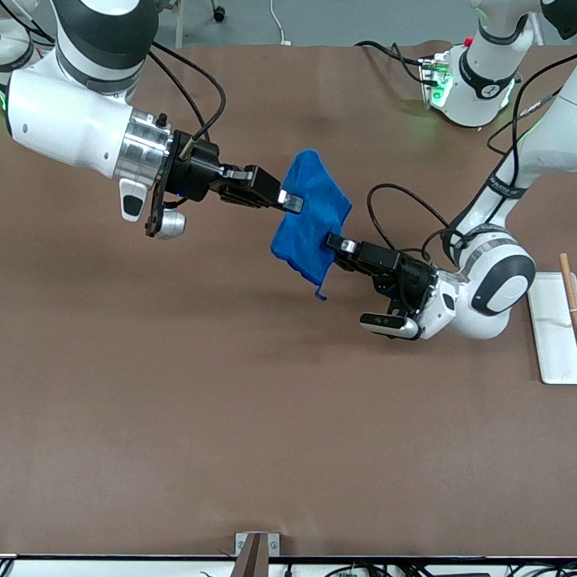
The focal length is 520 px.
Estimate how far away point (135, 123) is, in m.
0.58
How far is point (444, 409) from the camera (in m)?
1.04
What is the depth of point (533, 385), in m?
1.06
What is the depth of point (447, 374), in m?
1.07
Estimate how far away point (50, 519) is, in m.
0.99
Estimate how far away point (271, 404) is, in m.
1.06
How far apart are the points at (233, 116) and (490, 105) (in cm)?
60.9
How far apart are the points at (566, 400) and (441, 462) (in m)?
0.29
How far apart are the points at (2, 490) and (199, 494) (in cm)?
38.3
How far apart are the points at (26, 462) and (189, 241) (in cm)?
56.4
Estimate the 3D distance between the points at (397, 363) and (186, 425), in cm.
45.0
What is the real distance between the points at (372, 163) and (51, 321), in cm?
82.2
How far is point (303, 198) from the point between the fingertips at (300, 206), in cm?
1.2
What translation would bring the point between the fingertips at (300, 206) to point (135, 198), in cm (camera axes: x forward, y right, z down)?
-5.8, -20.5, -0.1
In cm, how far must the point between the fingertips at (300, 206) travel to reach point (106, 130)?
26.1
